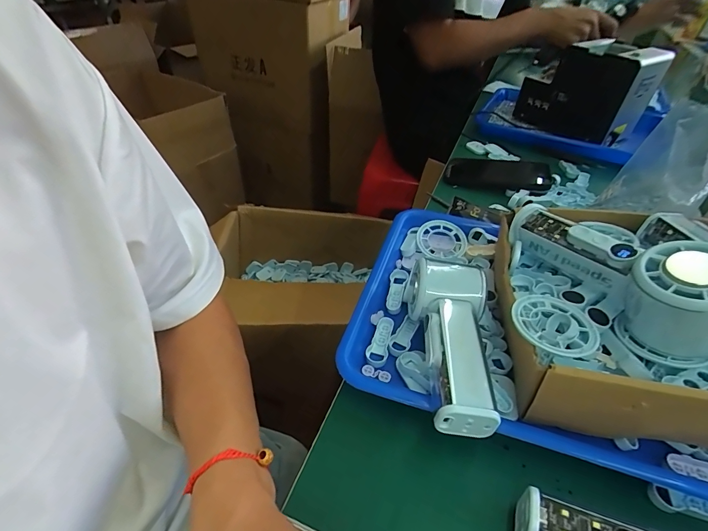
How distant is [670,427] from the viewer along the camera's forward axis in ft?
0.769

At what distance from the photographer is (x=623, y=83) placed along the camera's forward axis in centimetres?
60.7

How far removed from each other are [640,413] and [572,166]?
0.451 metres

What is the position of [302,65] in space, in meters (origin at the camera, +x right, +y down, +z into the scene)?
(-0.174, -0.676, 1.235)

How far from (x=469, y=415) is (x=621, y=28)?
77.9 cm

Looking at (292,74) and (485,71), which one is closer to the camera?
(485,71)

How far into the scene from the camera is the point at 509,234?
1.119 ft

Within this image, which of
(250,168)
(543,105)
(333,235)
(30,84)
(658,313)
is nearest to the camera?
(30,84)

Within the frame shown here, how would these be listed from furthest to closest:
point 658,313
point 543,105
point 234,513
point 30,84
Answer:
point 543,105
point 658,313
point 234,513
point 30,84

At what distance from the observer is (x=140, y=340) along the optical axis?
0.233m

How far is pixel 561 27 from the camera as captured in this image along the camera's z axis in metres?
0.655

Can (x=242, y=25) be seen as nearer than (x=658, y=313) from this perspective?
No

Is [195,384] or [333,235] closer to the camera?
[195,384]

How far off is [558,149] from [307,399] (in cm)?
57.3

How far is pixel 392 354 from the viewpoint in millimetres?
324

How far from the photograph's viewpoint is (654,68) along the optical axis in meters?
0.542

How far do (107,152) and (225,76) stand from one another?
1.360 meters

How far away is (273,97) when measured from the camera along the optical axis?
135.5cm

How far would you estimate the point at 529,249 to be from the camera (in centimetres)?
32.5

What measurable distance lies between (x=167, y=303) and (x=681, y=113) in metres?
0.546

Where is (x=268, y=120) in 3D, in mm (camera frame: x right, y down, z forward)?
(-333, -563, 1419)

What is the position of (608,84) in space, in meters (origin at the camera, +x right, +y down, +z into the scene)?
(0.432, -0.308, 0.621)

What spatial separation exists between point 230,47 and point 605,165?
48.54 inches
